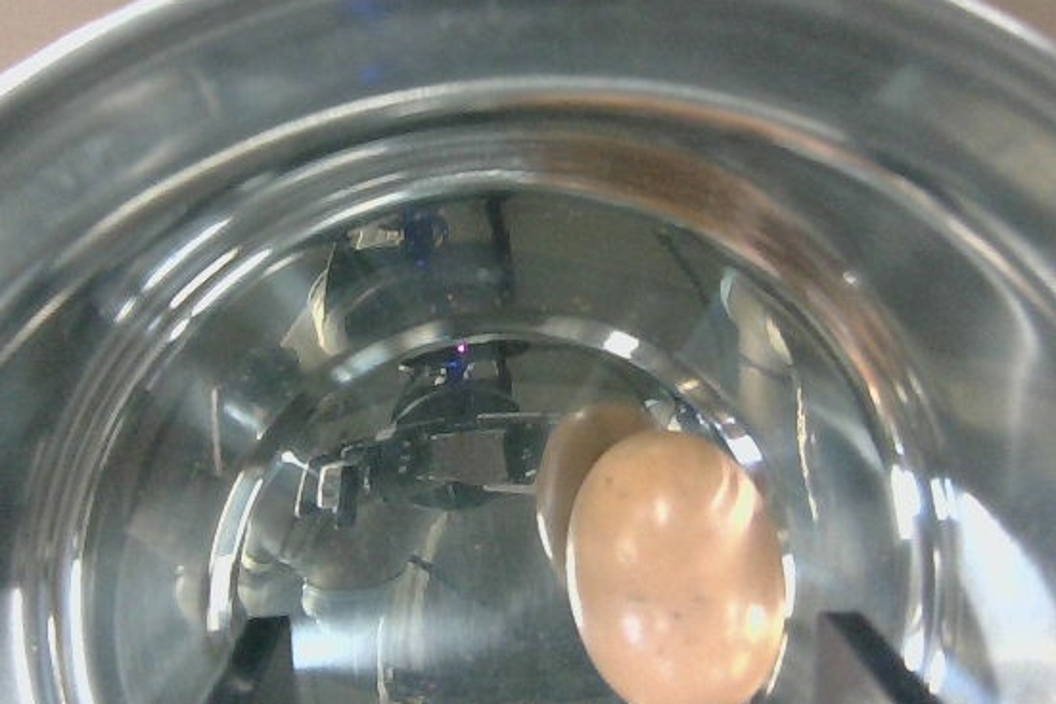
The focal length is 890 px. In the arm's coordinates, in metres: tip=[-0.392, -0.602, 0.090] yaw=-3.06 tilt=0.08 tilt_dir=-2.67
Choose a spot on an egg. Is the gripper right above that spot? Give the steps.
Egg: at (673, 551)
Going straight down, the gripper lands at: (517, 545)
Gap right in the image ≈ 0.024 m
Gap up in the image ≈ 0.014 m
Image right, in the arm's axes = (cos(yaw), sin(yaw)) = (cos(-3.06), sin(-3.06)) = (-0.997, -0.082)
Image up, in the arm's axes = (-sin(yaw), cos(yaw)) = (0.082, -0.997)
Move = gap right × image right + gap up × image up = 0.024 × (-0.997, -0.082) + 0.014 × (0.082, -0.997) = (-0.023, -0.016) m
New position = tip + move = (-0.392, -0.602) + (-0.023, -0.016) = (-0.415, -0.618) m
Length of the move = √((-0.023)² + (-0.016)²) = 0.028 m
Lined up (within 0.02 m)? 0.028 ≥ 0.02, so no
